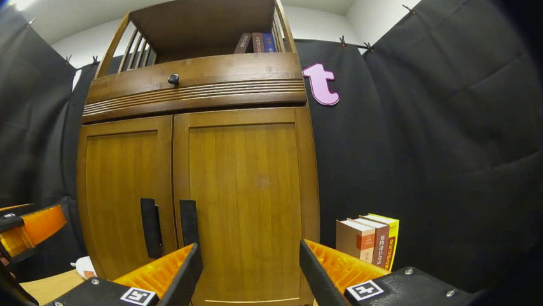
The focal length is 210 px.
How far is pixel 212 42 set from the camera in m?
0.776

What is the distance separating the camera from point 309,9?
178.6cm

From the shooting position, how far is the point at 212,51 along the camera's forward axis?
80.6cm

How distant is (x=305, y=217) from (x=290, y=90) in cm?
29.3

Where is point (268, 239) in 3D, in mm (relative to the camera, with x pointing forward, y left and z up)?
(358, 1, -188)

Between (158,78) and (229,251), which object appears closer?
(229,251)

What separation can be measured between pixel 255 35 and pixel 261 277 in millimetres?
859

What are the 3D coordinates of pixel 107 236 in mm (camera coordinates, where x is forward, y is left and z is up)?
(318, 372, -231)

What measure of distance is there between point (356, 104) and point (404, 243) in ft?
2.833

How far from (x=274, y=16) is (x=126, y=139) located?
0.699 meters

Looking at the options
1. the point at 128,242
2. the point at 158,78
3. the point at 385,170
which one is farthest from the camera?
the point at 385,170

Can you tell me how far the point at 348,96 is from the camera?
995mm

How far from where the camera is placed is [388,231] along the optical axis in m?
0.407

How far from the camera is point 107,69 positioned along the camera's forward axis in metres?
0.425

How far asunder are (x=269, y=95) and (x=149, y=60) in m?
0.790

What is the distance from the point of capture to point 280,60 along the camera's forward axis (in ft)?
1.400

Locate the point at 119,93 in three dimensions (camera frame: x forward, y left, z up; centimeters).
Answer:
(37.4, 37.0, 16.9)

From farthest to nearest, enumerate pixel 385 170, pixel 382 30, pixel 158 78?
1. pixel 382 30
2. pixel 385 170
3. pixel 158 78

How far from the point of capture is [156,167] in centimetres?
36.0

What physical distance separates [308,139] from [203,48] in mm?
784

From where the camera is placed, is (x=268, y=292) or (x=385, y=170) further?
(x=385, y=170)

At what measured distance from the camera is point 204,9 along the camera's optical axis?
54.6 cm
